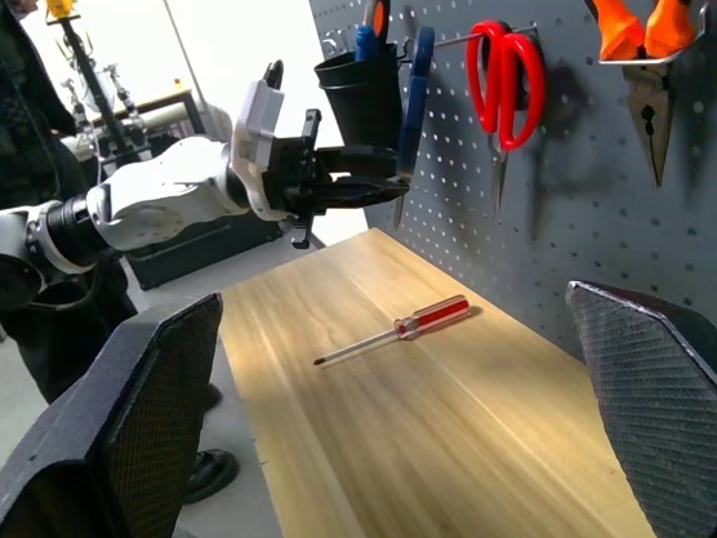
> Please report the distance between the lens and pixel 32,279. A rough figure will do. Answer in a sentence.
The z-distance from the camera to pixel 32,279 is 17 inches.
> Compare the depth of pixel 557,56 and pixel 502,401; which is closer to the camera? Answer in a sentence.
In this photo, of pixel 557,56 and pixel 502,401, the one closer to the camera is pixel 557,56.
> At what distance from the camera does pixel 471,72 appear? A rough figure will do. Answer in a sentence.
From the lens, pixel 471,72 is about 15 inches away.
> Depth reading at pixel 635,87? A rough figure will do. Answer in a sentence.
As far as I can tell, pixel 635,87 is 11 inches from the camera.
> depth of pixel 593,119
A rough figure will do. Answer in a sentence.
Pixel 593,119 is at a depth of 14 inches.
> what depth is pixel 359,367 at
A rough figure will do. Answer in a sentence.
Relative to the camera, pixel 359,367 sits at a depth of 21 inches.
